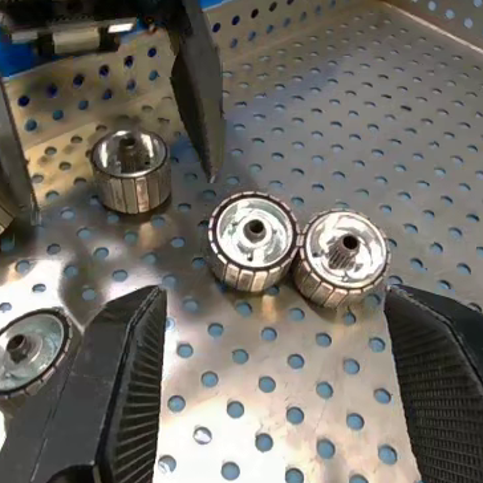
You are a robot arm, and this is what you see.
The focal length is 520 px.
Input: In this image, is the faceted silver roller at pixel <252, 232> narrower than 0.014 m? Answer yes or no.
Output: no
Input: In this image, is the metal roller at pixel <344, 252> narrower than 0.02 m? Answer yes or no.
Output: no
